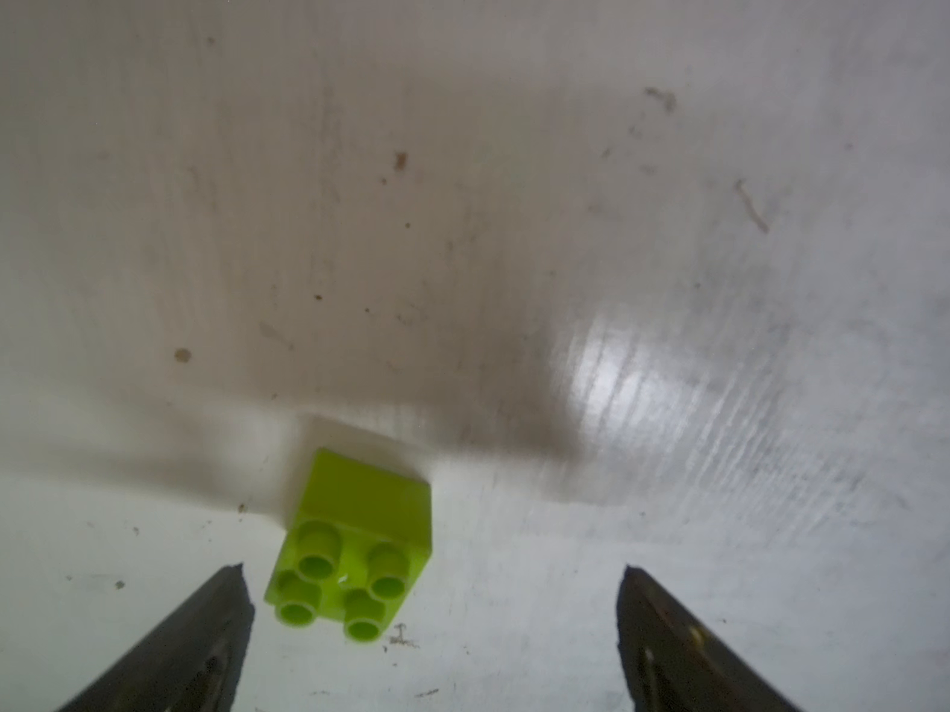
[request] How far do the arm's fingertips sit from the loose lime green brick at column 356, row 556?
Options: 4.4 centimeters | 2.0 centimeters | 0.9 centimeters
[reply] 2.0 centimeters
